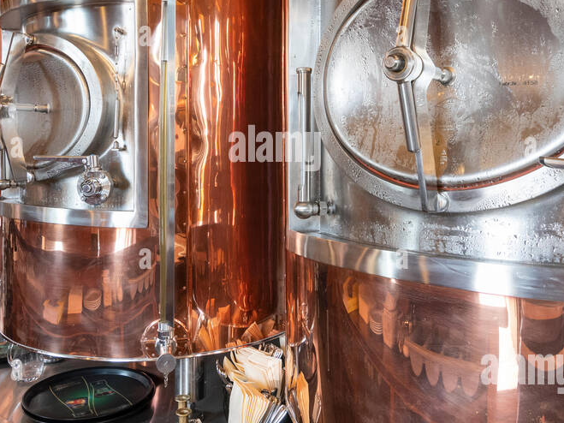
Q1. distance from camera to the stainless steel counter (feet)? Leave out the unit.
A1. 5.7

